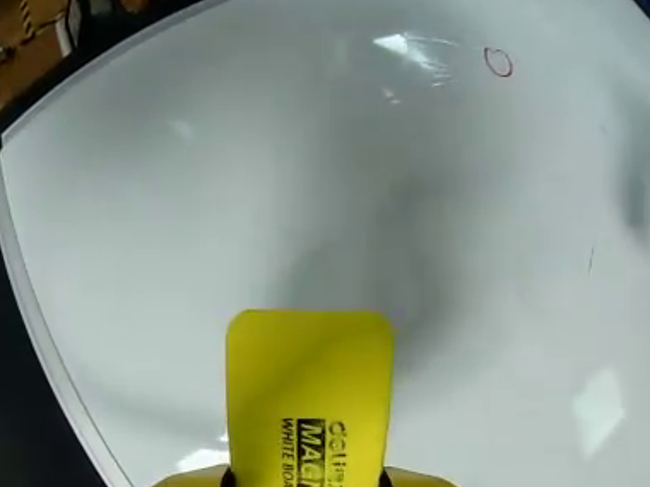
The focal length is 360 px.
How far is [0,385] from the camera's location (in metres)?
0.157

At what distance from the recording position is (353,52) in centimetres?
22.3

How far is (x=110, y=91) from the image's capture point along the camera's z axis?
8.21 inches

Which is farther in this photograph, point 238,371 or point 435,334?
point 435,334

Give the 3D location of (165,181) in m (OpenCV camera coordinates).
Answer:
(-0.091, -0.039, 0.194)

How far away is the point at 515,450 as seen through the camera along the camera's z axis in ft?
0.566

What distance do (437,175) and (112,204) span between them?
0.632 ft

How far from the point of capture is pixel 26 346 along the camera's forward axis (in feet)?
0.543

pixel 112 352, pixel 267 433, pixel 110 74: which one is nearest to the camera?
pixel 267 433

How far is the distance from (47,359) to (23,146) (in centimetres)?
16.4

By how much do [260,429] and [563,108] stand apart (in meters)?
0.305

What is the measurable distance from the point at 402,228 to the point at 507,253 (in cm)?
6.8

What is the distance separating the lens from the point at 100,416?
0.161 meters

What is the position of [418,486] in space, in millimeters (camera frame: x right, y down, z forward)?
(26, 62, 76)

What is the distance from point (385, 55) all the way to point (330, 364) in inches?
8.50

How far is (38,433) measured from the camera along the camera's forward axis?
0.153m

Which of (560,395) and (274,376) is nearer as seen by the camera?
(274,376)

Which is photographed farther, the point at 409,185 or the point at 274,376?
the point at 409,185

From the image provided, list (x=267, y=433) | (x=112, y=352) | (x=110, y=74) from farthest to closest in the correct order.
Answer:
(x=110, y=74) → (x=112, y=352) → (x=267, y=433)

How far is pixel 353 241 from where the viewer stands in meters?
0.193

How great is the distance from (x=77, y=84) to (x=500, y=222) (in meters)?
0.311

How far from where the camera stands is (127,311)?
0.577 ft

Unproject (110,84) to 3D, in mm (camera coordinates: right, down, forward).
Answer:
(-149, -124, 210)
